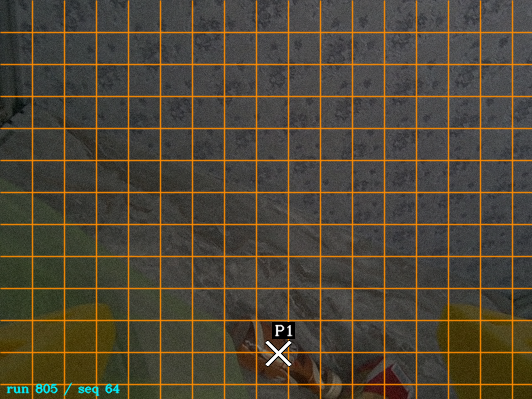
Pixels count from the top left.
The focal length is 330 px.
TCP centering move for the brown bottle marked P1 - 0.7 cm right, 26.6 cm down
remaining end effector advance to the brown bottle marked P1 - 20.6 cm
